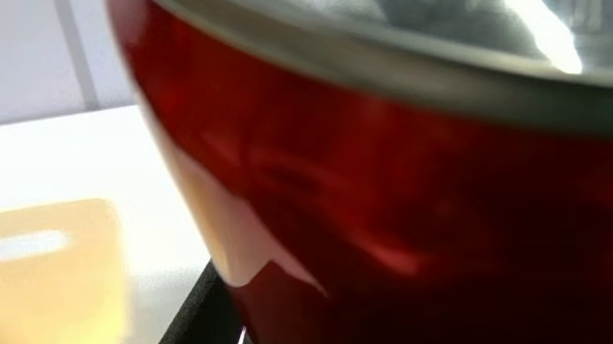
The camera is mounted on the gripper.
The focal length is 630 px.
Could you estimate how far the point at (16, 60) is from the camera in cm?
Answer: about 65.4 centimeters
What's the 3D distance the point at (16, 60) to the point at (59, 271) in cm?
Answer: about 37.1 centimeters
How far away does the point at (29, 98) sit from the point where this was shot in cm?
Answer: about 67.6 centimeters
